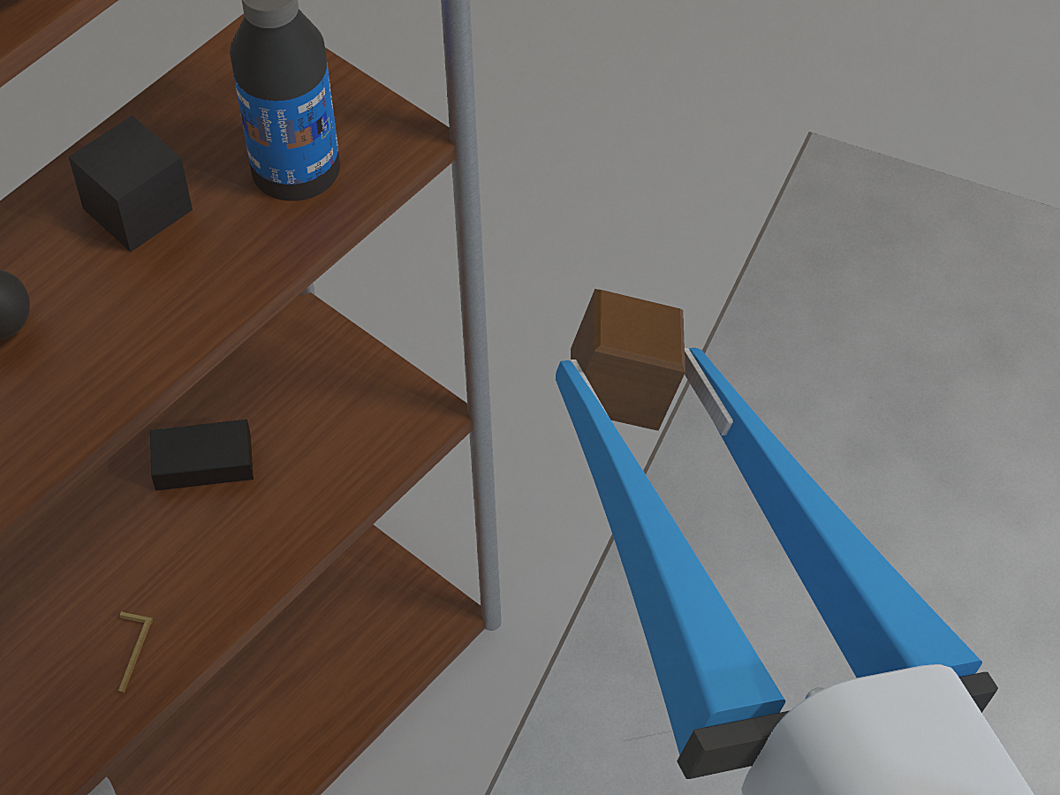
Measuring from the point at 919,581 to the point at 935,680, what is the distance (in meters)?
0.244

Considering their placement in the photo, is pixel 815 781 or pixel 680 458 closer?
pixel 815 781

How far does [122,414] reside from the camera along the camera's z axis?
117.5cm

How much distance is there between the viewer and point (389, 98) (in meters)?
1.308

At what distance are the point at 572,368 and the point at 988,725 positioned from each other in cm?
14.6

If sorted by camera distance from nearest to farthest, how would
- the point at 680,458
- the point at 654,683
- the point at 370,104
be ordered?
1. the point at 654,683
2. the point at 680,458
3. the point at 370,104

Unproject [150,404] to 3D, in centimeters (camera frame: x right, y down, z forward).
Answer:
(-20.8, 0.4, 117.9)

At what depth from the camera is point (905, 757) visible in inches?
18.64

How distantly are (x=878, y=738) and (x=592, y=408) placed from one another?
0.124 metres

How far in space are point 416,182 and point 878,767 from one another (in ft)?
2.767

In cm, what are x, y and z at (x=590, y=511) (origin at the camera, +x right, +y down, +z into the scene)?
(5.2, 9.7, 183.3)

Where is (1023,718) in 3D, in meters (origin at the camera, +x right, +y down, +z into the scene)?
(0.161, 0.105, 0.703)

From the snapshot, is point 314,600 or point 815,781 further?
point 314,600

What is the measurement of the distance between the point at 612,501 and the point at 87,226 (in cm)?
77.4

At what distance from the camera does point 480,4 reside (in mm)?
2186

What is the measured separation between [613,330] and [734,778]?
0.192 meters

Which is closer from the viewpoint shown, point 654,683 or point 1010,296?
point 654,683

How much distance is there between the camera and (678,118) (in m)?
2.092

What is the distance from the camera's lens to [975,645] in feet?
2.359

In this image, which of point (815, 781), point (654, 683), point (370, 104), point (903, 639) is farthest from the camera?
point (370, 104)

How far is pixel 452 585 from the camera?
1777mm

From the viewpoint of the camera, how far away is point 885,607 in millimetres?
526

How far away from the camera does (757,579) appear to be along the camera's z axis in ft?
2.411
